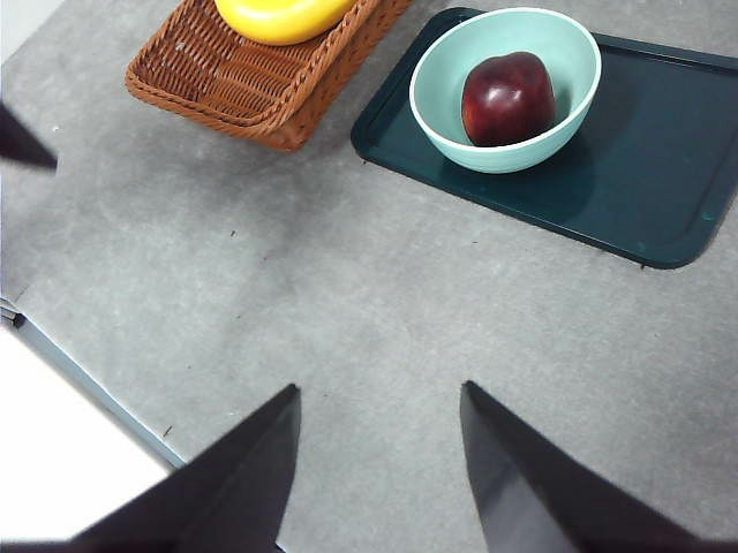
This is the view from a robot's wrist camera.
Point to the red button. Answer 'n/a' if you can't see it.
n/a
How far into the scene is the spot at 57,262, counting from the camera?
Depth: 0.473 m.
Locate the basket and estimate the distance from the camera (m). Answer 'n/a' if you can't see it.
230,80, 0.498 m
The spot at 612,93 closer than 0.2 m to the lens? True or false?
false
